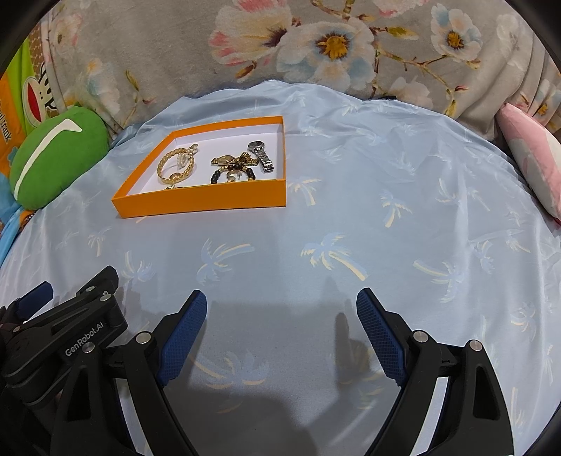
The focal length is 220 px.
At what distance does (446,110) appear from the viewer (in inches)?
14.58

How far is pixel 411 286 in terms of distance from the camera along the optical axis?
0.14 m

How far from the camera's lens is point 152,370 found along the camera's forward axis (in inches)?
2.10

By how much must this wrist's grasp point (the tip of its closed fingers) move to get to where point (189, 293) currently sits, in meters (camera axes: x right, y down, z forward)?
(-0.071, 0.006, 0.019)

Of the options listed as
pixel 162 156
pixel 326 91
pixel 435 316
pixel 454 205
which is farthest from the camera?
pixel 326 91

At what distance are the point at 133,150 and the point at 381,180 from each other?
0.47 meters

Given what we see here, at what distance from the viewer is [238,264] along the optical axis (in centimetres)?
16.6

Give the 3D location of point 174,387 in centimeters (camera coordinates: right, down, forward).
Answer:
(-6.7, 9.4, 9.8)

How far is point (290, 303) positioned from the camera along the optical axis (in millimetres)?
141

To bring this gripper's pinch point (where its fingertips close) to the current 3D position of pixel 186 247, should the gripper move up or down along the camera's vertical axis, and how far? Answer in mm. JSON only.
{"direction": "up", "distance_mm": 26}

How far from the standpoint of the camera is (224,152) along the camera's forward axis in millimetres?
309

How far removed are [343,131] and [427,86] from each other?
319 millimetres

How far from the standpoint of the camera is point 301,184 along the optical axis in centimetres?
23.8

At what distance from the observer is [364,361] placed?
10.8 cm

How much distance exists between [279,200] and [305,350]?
139mm

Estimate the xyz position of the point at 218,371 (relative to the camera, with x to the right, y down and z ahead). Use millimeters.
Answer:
(-38, 82, 108)

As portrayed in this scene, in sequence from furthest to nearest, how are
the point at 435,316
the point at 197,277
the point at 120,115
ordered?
1. the point at 120,115
2. the point at 197,277
3. the point at 435,316

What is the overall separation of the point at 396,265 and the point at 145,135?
53.1 centimetres

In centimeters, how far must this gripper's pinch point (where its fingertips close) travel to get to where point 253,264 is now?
4.5

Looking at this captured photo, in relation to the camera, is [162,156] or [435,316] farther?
[162,156]

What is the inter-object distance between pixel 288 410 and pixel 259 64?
54.3 cm

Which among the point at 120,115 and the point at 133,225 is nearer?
the point at 133,225

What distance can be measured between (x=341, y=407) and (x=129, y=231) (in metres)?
0.25

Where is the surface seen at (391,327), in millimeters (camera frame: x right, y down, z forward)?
(44, 37, 74)

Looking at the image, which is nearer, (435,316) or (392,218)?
(435,316)

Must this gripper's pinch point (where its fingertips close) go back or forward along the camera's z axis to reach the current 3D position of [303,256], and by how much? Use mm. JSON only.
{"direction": "forward", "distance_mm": 40}

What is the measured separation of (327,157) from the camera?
276 mm
